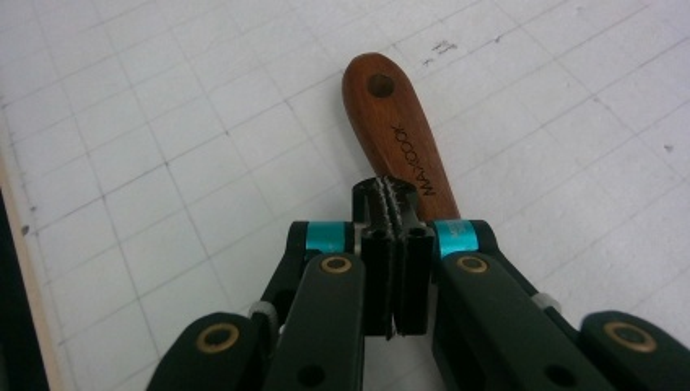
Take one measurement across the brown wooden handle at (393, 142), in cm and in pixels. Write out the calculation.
True size ~ 1.9 cm
Edge pixels: (366, 154), (428, 128)
Apparent size = sqrt((428 - 366)**2 + (154 - 128)**2) = 67 px
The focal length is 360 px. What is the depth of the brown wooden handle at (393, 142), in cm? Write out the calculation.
Distance from the camera = focal length * true size / apparent size = 360 * 1.9 / 67 = 10.2 cm
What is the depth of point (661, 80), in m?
0.125
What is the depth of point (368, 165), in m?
0.118
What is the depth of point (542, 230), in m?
0.107
